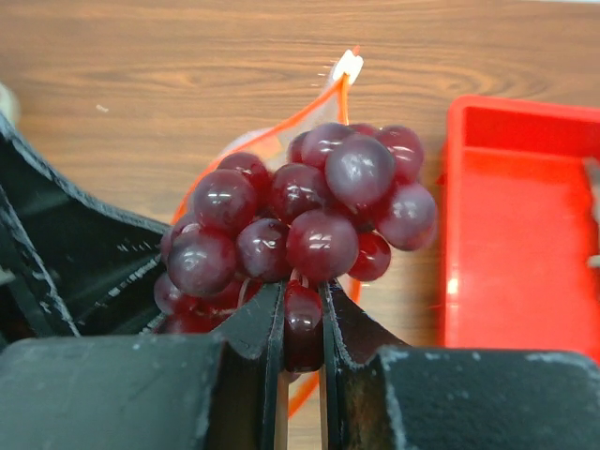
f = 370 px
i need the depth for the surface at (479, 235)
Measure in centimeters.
42 centimeters
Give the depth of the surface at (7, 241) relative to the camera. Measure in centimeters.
10 centimeters
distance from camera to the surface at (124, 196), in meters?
0.44 meters
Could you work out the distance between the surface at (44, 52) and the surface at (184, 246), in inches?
22 inches
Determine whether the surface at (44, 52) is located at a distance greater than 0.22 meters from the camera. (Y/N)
Y
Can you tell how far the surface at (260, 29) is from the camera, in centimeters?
50 centimeters
